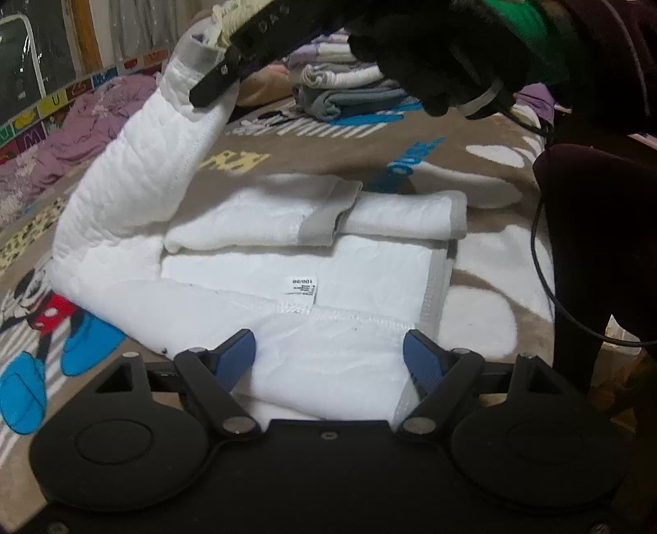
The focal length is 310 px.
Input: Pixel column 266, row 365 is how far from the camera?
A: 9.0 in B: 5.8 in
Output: B
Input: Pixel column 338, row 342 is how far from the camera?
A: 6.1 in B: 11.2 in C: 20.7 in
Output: A
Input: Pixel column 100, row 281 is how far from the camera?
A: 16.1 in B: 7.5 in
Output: B
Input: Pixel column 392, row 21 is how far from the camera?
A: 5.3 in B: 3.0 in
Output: A
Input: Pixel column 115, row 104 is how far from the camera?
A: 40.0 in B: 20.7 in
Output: A
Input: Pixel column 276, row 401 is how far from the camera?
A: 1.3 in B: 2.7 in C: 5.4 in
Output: C
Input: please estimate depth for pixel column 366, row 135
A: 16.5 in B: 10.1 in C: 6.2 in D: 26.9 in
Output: A
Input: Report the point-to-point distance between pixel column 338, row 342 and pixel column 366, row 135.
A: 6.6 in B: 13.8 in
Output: B
